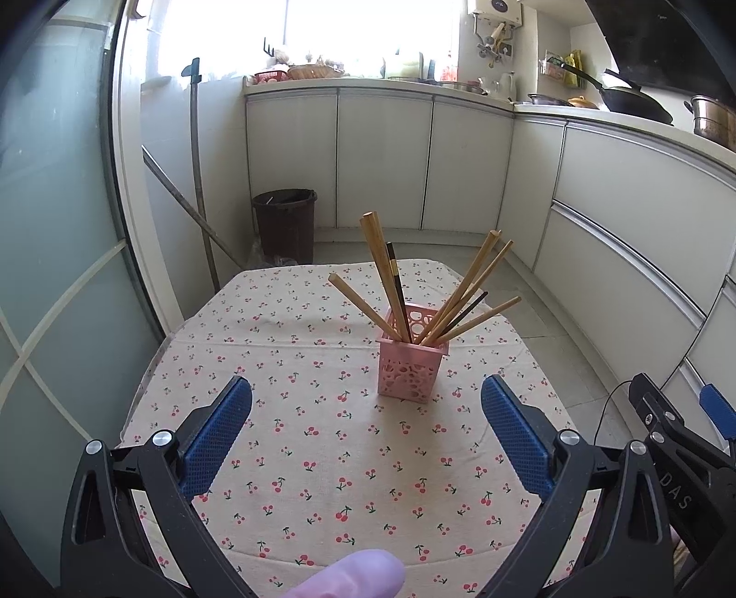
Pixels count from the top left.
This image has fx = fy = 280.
Quick one: depth of point (393, 383)?
(a) 2.7 inches
(b) 13.1 inches
(c) 6.0 inches
Answer: (b) 13.1 inches
Need to know the nearer one: point (350, 248) or point (425, 158).
(a) point (425, 158)
(b) point (350, 248)
Answer: (a) point (425, 158)
Depth estimate for point (389, 530), please.
(a) 5.0 inches
(b) 8.2 inches
Answer: (b) 8.2 inches
What's the distance from my viewpoint to point (312, 454)?
(a) 3.6 inches
(b) 2.0 inches
(c) 6.2 inches
(d) 10.9 inches
Answer: (d) 10.9 inches
Work out how far point (312, 454) is from point (350, 248).
(a) 11.7 inches
(b) 22.7 inches
(c) 43.8 inches
Answer: (c) 43.8 inches
Looking at this photo, what's the depth of point (380, 71)?
(a) 50.4 inches
(b) 23.9 inches
(c) 11.3 inches
Answer: (a) 50.4 inches
What depth does the camera see point (320, 350) at?
(a) 16.4 inches
(b) 8.1 inches
Answer: (a) 16.4 inches
what is distance between point (320, 350) and point (425, 158)
(a) 63.0 inches
(b) 41.0 inches
Answer: (b) 41.0 inches
